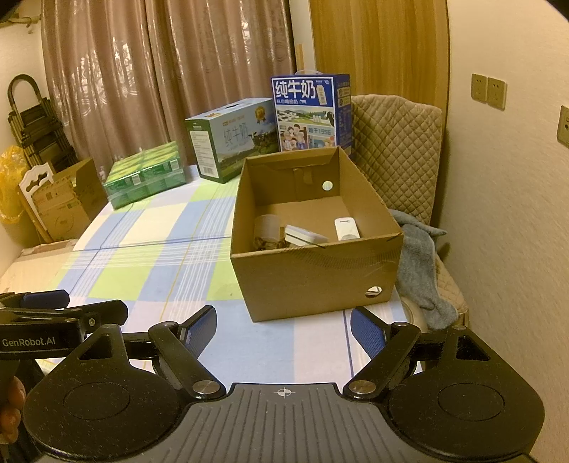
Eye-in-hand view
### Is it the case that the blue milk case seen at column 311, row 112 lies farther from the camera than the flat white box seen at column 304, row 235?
Yes

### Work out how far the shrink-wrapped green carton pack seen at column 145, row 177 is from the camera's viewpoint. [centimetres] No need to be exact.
73 centimetres

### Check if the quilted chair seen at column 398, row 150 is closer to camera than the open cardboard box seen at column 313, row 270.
No

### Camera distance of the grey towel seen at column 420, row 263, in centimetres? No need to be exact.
78 centimetres

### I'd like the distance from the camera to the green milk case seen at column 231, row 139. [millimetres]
723 millimetres

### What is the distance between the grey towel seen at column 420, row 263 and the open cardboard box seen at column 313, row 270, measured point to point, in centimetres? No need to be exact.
61 centimetres

